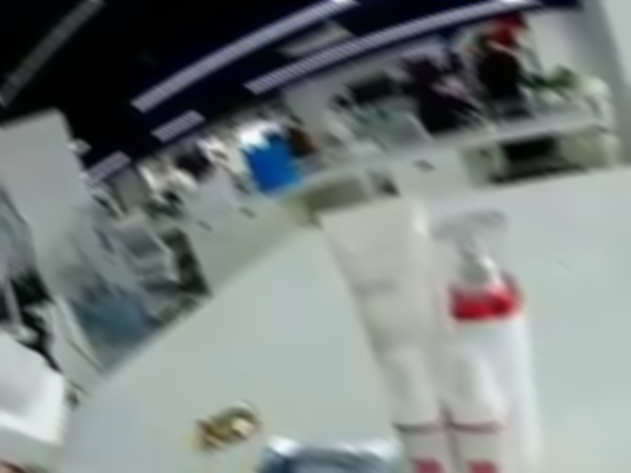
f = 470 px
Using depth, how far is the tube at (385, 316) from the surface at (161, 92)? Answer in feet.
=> 18.3 ft
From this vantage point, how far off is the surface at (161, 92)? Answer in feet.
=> 17.0 ft
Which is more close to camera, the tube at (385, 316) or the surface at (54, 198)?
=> The tube at (385, 316)
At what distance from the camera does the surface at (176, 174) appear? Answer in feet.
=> 18.3 ft
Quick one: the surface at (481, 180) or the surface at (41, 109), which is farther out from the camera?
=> The surface at (41, 109)
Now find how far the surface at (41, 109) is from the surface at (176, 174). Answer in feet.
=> 6.2 ft
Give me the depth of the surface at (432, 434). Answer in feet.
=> 0.7 ft
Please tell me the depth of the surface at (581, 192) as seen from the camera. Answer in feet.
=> 2.8 ft
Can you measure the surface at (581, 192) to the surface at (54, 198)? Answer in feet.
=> 15.8 ft
